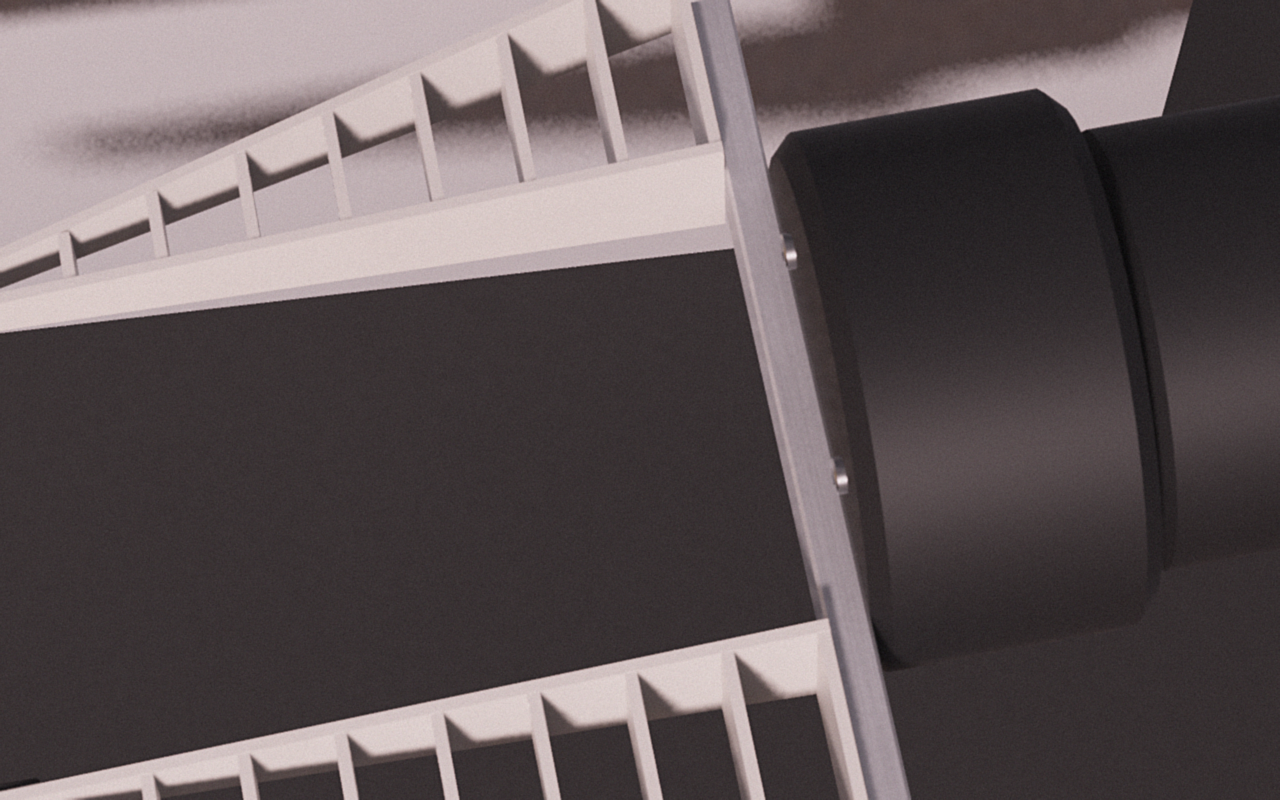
the surface at column 779, row 139 z distance from camera	84.6 centimetres
distance from camera to the surface at column 197, row 768	64.5 centimetres
the surface at column 991, row 91 distance to camera	83.8 centimetres
line length the surface at column 779, row 139 to the surface at column 991, row 91	3.8 centimetres
Distance (the surface at column 603, row 735, the surface at column 197, row 768)	22.2 centimetres
